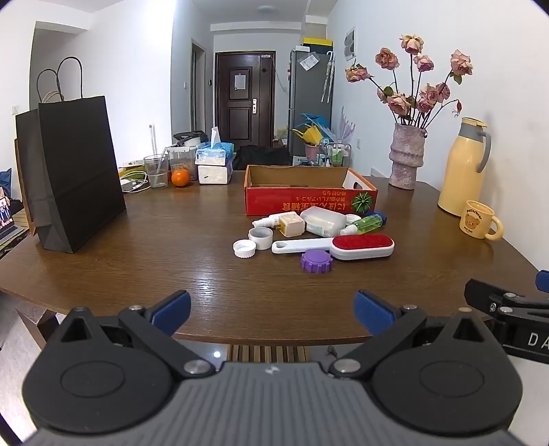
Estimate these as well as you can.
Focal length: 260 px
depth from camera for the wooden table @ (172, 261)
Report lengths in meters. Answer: approximately 0.435m
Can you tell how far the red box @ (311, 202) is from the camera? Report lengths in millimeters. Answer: approximately 603mm
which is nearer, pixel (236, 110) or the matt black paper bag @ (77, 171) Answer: the matt black paper bag @ (77, 171)
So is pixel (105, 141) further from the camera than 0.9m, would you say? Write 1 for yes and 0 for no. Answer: 0
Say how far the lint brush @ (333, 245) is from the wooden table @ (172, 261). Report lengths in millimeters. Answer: approximately 292mm
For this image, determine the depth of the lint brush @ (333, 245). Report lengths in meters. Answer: approximately 0.452m
